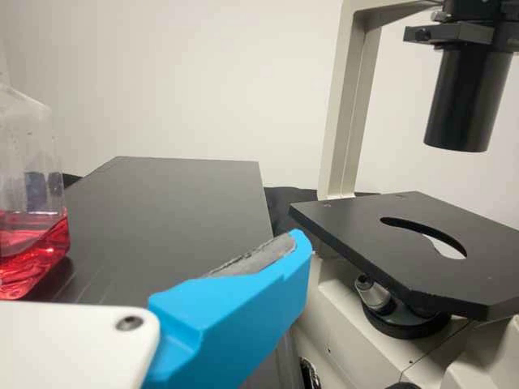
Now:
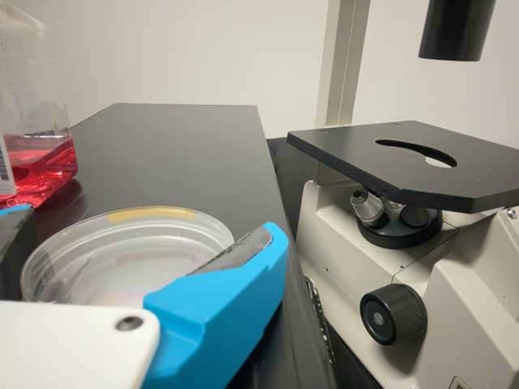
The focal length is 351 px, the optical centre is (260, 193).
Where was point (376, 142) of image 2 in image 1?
[380, 220]
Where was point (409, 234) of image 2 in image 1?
[417, 324]
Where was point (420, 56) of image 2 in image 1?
[425, 143]
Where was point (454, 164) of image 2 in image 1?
[463, 253]
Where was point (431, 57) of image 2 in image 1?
[437, 145]
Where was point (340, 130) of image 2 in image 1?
[342, 202]
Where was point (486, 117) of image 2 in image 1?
[485, 172]
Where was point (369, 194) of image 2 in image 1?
[375, 283]
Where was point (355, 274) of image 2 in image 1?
[360, 362]
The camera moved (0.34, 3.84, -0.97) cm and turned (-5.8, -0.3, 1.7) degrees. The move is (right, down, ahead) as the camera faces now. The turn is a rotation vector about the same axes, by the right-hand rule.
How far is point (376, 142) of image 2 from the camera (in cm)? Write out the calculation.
In image 1: (380, 220)
Lens distortion: small
Without the rotation = (380, 220) rotated by (5.8, 0.3, -1.7) degrees = (382, 181)
Disparity in y = 181 − 142 = 39 px
Pixels from centre = 181 − 193 = -12 px
Depth = (focal length × move down − pixels from centre × move ahead) / disparity = (351 × 3.84 − (-12) × (-0.97)) / 39 = (1347.84 − 11.64) / 39 = 1336.2 / 39 = 34.3 cm
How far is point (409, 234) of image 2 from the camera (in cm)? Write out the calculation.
In image 1: (417, 324)
Lens distortion: small
Without the rotation = (417, 324) rotated by (5.8, 0.3, -1.7) degrees = (417, 281)
Disparity in y = 281 − 234 = 47 px
Pixels from centre = 281 − 193 = 88 px
Depth = (focal length × move down − pixels from centre × move ahead) / disparity = (351 × 3.84 − 88 × (-0.97)) / 47 = (1347.84 − (-85.36)) / 47 = 1433.2 / 47 = 30.5 cm
